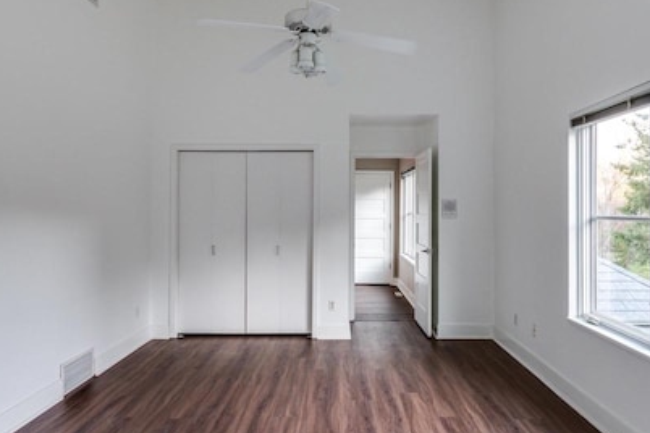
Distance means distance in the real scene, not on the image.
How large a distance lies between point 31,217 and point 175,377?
1.65 metres

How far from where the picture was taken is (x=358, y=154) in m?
5.50

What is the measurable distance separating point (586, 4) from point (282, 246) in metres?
3.39

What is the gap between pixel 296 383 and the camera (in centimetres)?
377

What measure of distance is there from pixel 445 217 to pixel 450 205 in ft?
0.42

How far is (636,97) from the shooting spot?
2.68 metres

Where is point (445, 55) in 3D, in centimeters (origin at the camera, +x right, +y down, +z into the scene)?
(124, -165, 482)

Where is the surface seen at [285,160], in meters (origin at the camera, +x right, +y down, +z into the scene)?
(-0.41, -0.59, 4.98)

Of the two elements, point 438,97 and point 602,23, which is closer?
point 602,23

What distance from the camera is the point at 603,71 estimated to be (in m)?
2.98

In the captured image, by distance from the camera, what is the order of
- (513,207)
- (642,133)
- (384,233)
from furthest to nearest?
1. (384,233)
2. (513,207)
3. (642,133)

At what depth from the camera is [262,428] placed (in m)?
3.02

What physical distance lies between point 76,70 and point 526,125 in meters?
3.70

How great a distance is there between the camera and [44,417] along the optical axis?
3222mm

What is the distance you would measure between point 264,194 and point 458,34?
2.59 meters

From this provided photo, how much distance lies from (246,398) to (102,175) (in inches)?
85.5

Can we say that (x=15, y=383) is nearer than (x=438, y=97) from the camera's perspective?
Yes

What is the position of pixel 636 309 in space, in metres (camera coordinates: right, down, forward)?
(1.92, 0.57, 2.90)

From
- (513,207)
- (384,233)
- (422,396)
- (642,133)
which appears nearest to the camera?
(642,133)

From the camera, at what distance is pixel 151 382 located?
3.83 meters

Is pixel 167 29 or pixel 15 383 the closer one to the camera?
pixel 15 383

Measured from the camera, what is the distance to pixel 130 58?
4484 mm

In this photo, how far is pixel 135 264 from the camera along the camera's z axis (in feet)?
15.2
